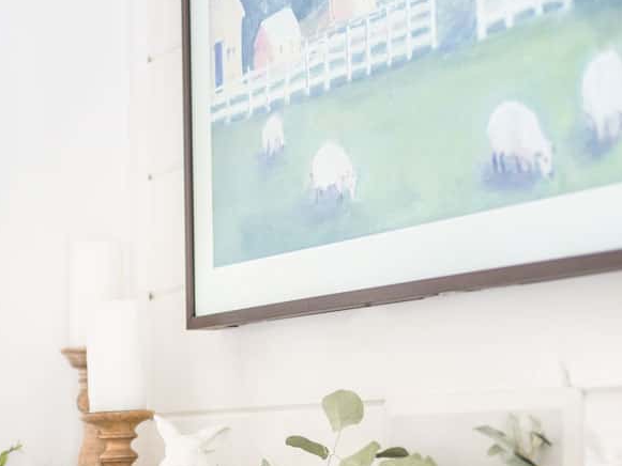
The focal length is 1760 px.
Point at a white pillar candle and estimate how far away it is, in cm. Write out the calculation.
Location: (116, 359)
Edge pixels: (115, 301), (116, 412)
Apparent size = √((116 − 115)² + (412 − 301)²) = 111 px
Real size ≈ 13.9 cm
Distance from the camera = focal length × real size / apparent size = 1760 × 13.9 / 111 = 220.4 cm
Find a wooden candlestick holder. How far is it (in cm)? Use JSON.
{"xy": [90, 431], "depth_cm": 233.2}
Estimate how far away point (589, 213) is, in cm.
176.6
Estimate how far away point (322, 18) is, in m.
2.04
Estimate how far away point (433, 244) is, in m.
1.92
